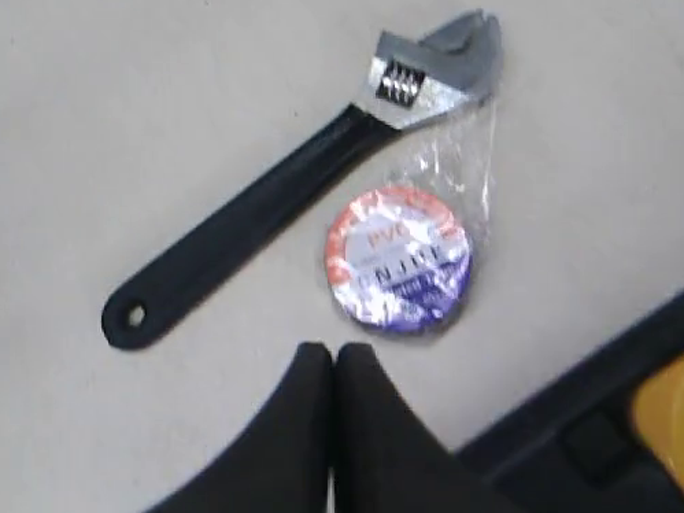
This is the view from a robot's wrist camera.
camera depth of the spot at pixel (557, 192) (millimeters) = 243
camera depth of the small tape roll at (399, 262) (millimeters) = 227
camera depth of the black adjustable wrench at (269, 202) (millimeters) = 253
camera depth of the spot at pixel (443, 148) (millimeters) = 253
